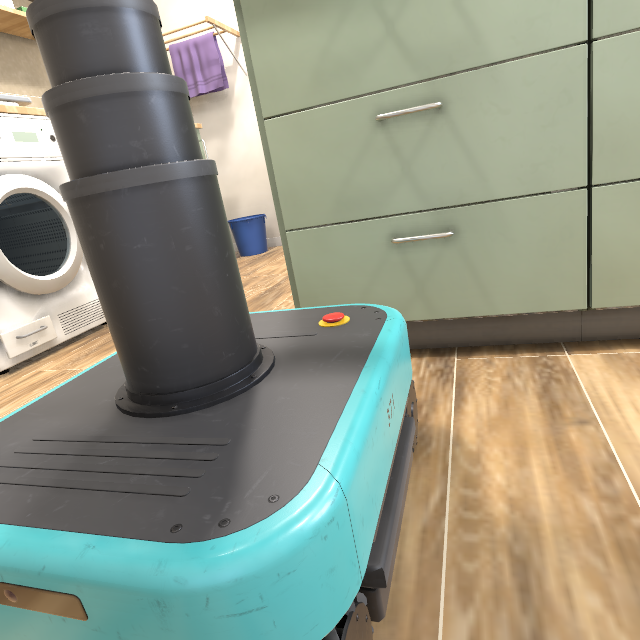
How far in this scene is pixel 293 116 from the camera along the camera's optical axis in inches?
38.04

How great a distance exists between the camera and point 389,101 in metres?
0.90

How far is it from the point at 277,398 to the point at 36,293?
1.53m

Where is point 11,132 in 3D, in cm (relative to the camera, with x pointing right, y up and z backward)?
(-109.4, 66.5, -160.5)

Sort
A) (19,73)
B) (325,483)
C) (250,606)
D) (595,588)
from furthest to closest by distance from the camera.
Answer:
1. (19,73)
2. (595,588)
3. (325,483)
4. (250,606)

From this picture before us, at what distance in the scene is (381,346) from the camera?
1.833ft

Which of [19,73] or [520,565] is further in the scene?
[19,73]

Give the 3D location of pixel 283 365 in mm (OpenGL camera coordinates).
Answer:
(-45, -56, -554)

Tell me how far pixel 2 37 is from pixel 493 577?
3012mm

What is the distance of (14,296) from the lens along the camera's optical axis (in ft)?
5.17

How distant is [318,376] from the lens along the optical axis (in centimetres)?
50.6

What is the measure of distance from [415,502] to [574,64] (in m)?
0.79

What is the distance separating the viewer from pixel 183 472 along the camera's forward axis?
372 mm

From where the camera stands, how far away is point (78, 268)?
180.1cm

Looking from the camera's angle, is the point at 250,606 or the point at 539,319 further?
the point at 539,319

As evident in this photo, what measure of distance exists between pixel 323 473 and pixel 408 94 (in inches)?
31.48

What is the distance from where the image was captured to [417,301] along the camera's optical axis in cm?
102.4

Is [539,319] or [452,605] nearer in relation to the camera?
[452,605]

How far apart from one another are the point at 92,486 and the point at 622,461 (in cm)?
66.8

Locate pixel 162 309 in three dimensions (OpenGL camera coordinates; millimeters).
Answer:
(-161, 11, -462)

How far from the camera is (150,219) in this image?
43.7 cm

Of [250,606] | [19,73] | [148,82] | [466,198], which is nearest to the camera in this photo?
[250,606]

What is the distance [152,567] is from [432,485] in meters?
0.47
